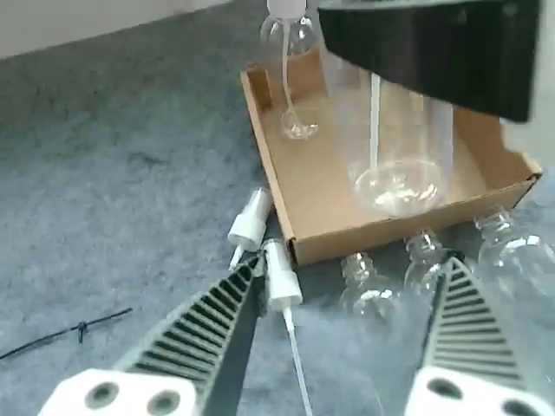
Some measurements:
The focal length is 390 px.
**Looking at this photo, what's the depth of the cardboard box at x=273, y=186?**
The depth is 25cm.

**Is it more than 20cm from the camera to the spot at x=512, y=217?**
yes

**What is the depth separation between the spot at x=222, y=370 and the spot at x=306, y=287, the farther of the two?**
Roughly 17cm.

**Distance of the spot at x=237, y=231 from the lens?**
26cm from the camera.

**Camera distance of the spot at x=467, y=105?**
Roughly 8cm.

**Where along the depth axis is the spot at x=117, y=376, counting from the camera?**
That's 8cm.

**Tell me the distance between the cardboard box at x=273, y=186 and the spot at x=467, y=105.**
17cm or so.

